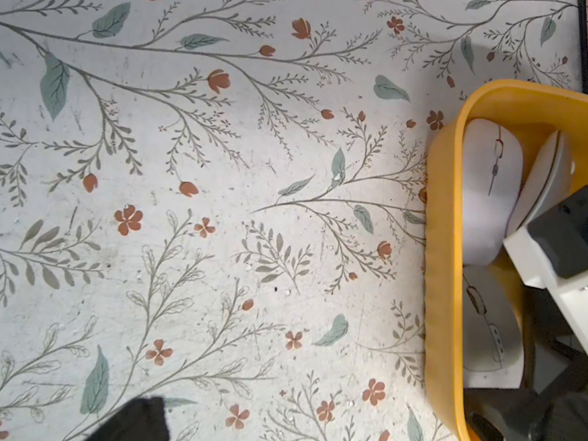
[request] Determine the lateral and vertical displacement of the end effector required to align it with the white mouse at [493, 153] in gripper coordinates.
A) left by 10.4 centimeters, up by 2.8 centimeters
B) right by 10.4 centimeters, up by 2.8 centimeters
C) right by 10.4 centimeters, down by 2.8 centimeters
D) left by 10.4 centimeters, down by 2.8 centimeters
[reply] C) right by 10.4 centimeters, down by 2.8 centimeters
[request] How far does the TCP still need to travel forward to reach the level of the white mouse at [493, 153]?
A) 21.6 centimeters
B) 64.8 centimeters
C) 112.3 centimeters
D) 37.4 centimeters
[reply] A) 21.6 centimeters
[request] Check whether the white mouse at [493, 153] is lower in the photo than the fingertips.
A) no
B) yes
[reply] A) no
